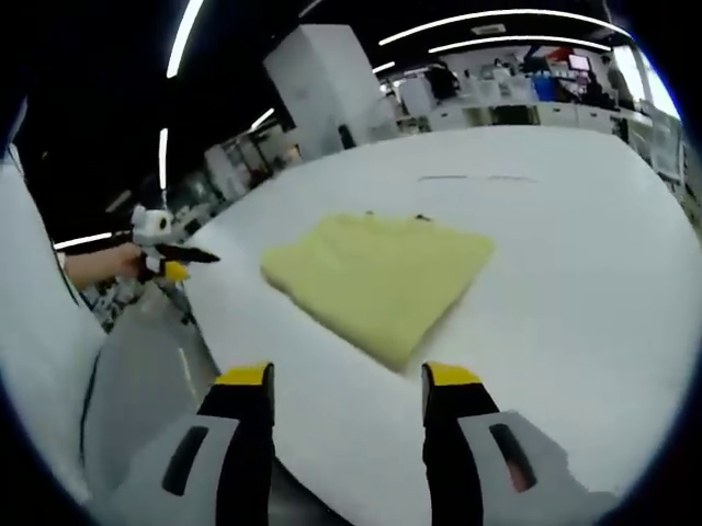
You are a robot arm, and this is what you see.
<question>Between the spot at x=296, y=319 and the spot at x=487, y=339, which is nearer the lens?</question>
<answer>The spot at x=487, y=339.</answer>
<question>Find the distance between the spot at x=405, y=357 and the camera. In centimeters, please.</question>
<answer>19.1 cm.</answer>
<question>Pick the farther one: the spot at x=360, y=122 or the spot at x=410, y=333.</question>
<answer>The spot at x=360, y=122.</answer>
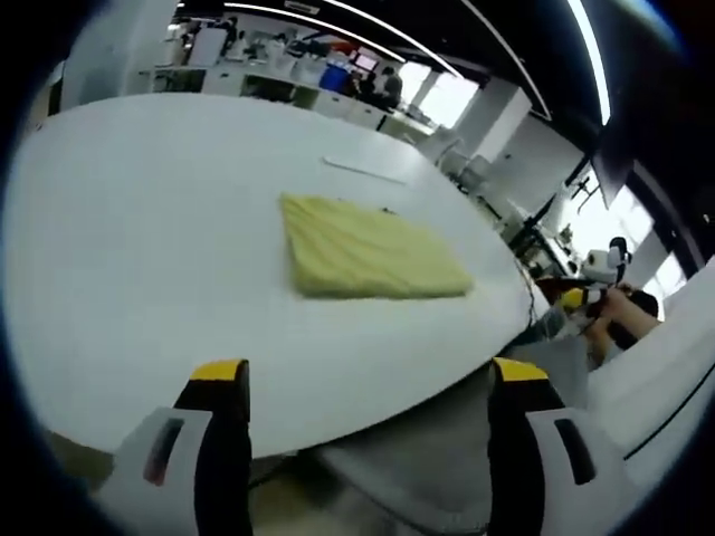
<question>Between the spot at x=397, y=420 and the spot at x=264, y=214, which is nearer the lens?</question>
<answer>The spot at x=397, y=420.</answer>
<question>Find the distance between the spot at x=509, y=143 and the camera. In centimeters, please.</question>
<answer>418.5 cm.</answer>
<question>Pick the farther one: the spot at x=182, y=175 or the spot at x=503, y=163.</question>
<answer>The spot at x=503, y=163.</answer>
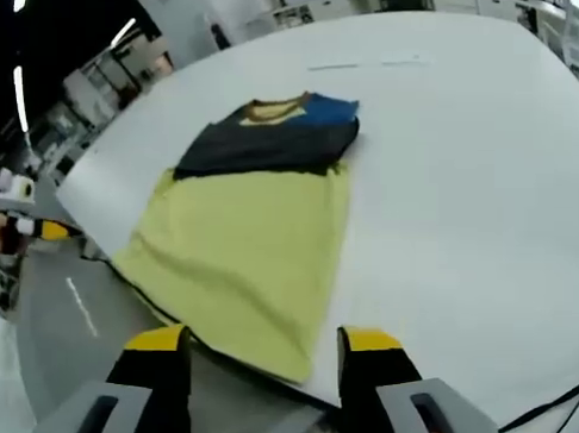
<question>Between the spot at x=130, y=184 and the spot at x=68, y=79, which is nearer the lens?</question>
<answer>The spot at x=130, y=184.</answer>
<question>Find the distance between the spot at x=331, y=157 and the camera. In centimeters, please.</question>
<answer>29.4 cm.</answer>
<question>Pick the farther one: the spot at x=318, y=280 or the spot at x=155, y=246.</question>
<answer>The spot at x=155, y=246.</answer>
